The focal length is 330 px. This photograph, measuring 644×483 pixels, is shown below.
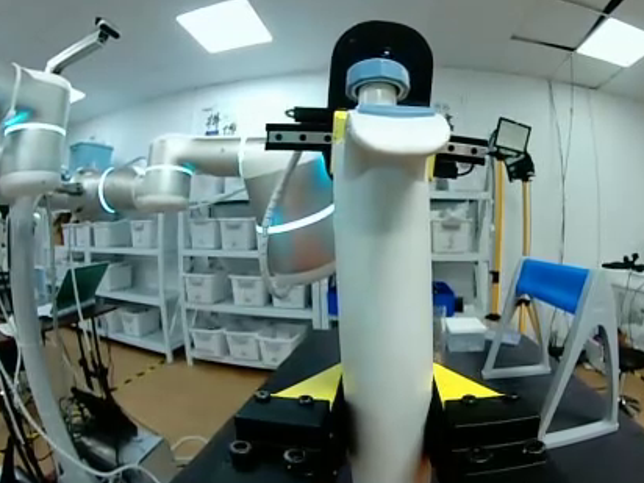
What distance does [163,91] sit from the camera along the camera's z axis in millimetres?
3153

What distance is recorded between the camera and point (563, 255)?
2.290 metres

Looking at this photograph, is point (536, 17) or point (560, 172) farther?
point (560, 172)

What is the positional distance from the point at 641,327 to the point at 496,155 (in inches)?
83.06

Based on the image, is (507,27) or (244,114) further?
(244,114)

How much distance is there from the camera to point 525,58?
2095 millimetres

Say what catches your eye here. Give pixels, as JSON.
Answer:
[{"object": "pipette", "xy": [383, 274]}]

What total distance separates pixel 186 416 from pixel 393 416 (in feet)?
6.880

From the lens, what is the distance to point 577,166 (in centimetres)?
227.8

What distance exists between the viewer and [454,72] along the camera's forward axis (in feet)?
8.312

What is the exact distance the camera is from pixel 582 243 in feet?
7.463

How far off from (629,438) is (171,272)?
3.089 meters

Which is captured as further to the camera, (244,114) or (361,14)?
(244,114)

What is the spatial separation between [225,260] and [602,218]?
3.523 m

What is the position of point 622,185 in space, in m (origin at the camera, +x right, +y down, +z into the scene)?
(2.829, -0.579, 2.145)

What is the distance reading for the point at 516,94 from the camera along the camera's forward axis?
2401mm

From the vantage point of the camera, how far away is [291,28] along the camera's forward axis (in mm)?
2167

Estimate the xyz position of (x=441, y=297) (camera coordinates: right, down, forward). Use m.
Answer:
(0.762, 0.365, 2.003)
